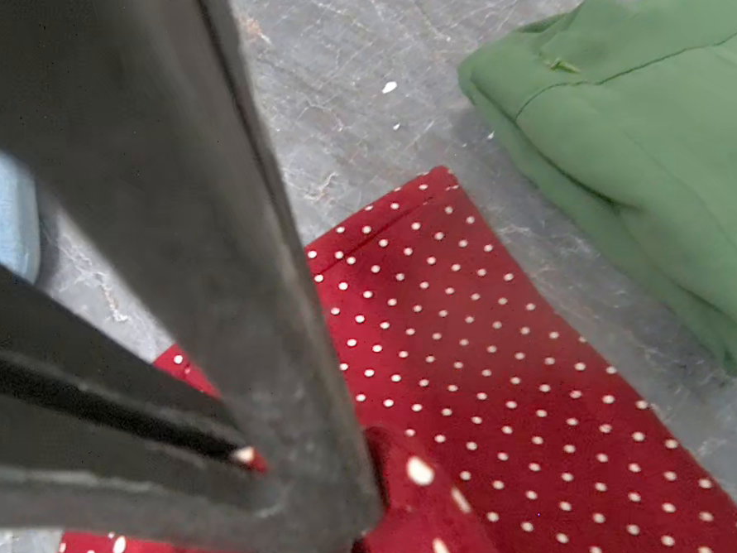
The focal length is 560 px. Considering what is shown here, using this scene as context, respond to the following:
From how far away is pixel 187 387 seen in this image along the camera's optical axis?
0.07m

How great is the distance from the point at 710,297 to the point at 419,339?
0.379 ft

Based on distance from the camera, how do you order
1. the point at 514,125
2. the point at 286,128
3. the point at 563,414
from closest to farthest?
the point at 563,414 → the point at 514,125 → the point at 286,128

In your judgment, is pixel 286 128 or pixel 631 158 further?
pixel 286 128

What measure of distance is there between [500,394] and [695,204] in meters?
0.11

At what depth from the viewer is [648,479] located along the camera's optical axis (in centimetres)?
20.3

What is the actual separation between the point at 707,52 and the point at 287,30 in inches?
9.65

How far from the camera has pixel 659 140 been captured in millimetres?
259

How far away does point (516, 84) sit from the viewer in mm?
290

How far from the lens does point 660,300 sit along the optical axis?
9.80 inches

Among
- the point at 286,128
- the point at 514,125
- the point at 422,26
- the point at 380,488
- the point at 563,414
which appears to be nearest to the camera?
the point at 380,488

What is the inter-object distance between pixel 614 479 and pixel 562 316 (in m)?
0.07

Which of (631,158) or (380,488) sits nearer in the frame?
(380,488)

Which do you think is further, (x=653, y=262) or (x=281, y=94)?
(x=281, y=94)

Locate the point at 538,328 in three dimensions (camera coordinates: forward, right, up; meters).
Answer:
(0.244, 0.073, -0.022)

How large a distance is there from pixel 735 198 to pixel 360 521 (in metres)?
0.23

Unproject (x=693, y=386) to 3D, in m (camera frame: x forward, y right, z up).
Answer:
(0.228, 0.133, -0.043)

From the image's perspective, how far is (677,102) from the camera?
276 mm

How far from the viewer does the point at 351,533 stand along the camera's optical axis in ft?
0.26

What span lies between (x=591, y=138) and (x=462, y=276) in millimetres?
81

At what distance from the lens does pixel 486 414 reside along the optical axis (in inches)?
8.67

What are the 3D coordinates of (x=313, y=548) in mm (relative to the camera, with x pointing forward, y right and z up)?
(77, -8, -38)

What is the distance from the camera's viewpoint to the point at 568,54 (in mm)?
299
